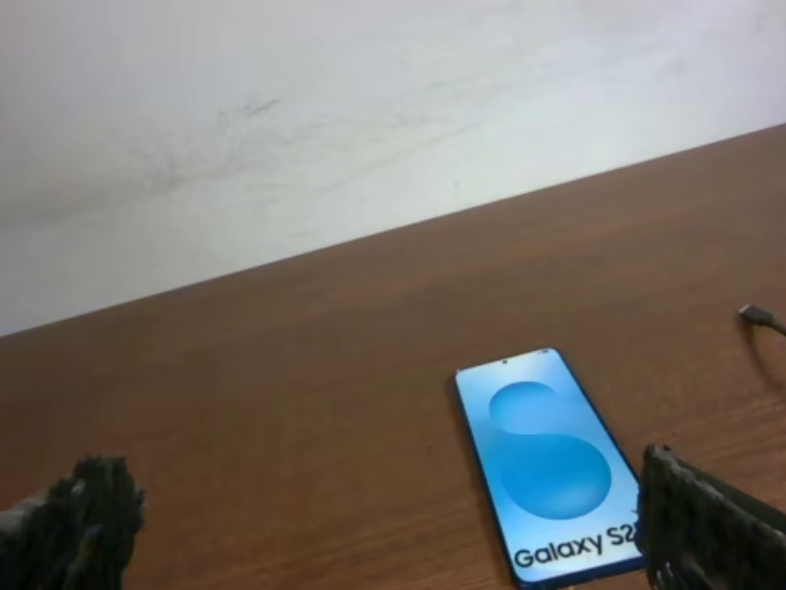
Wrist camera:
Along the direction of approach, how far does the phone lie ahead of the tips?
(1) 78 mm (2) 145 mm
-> 2
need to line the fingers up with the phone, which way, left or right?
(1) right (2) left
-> 1
